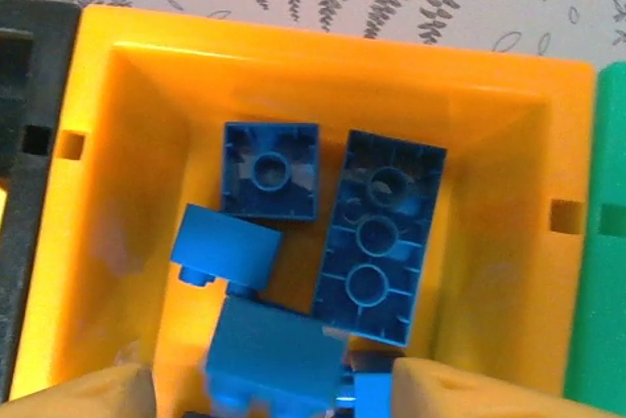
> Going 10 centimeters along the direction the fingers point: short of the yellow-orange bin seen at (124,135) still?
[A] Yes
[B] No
B
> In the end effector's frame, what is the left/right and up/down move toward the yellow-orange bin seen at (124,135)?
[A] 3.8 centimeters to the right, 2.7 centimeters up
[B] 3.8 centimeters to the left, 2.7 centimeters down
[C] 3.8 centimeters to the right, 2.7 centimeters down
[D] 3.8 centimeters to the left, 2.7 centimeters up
D
